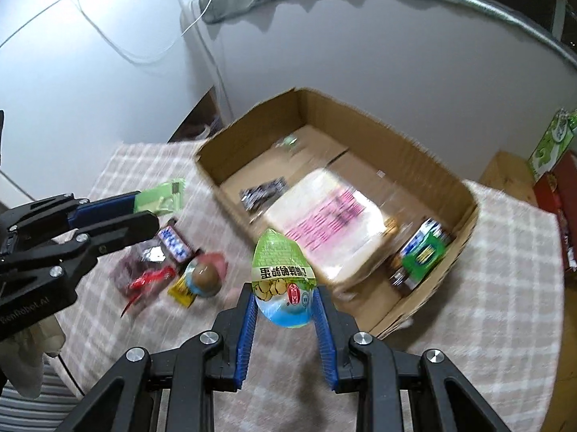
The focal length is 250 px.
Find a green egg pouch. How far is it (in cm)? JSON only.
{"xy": [284, 287], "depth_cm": 10.9}
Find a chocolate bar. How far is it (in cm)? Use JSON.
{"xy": [174, 243], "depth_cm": 25.2}
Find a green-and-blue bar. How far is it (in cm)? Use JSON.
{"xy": [420, 256], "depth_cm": 18.3}
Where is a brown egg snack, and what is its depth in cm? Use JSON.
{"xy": [201, 279], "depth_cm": 22.9}
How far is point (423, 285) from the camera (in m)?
0.17
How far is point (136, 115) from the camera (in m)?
0.47
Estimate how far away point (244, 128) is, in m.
0.27
